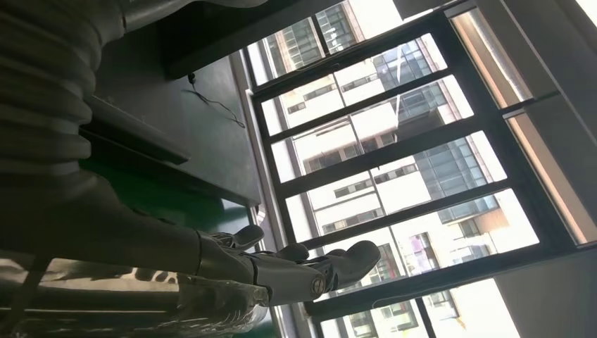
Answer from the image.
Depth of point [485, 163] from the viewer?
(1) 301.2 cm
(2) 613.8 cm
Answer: 1
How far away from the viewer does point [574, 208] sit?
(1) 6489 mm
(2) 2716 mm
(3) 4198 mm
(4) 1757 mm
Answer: 2
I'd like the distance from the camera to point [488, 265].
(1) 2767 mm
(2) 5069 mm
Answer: 1
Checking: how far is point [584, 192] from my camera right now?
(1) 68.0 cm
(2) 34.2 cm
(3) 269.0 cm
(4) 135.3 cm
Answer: 3
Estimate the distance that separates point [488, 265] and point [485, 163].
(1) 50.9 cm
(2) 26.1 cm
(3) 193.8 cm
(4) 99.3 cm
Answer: 4
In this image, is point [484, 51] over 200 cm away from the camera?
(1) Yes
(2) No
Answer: 1
